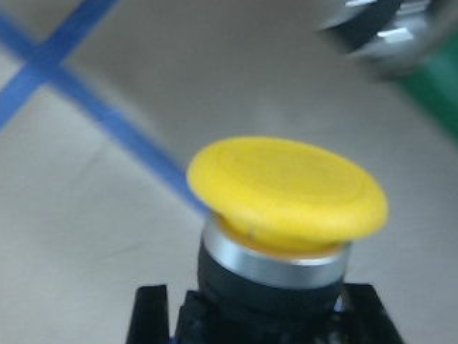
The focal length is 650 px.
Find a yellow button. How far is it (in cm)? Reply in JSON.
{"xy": [288, 195], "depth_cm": 12.3}
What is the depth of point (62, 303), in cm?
27.2
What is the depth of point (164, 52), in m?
0.25
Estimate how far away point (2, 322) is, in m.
0.27
